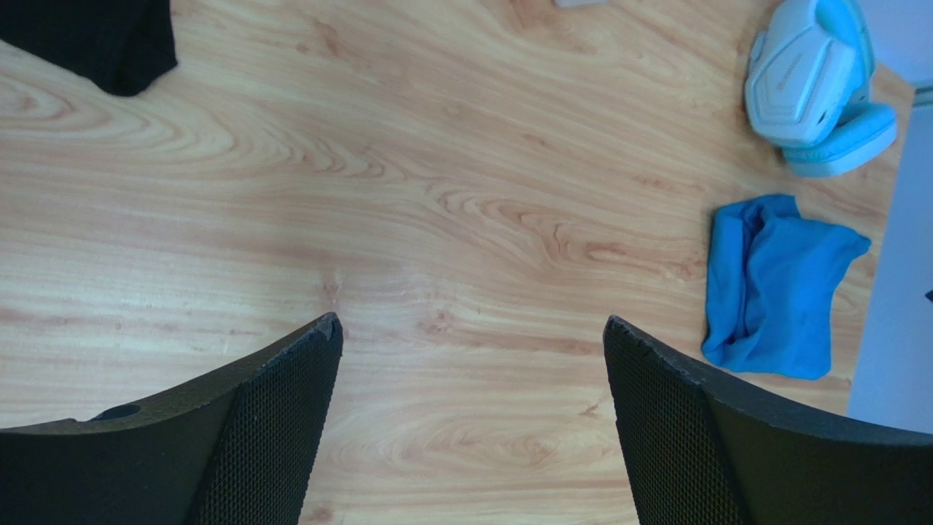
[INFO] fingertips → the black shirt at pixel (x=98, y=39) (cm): 27.0
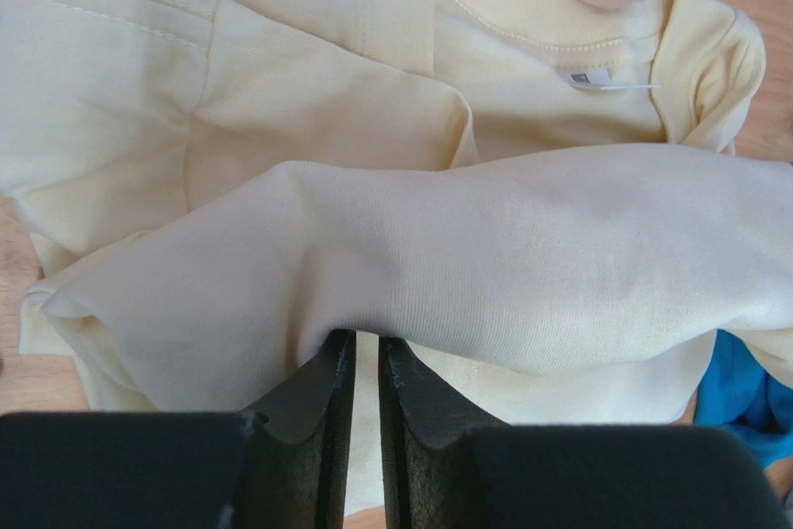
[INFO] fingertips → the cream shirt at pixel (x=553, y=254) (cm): 6.0
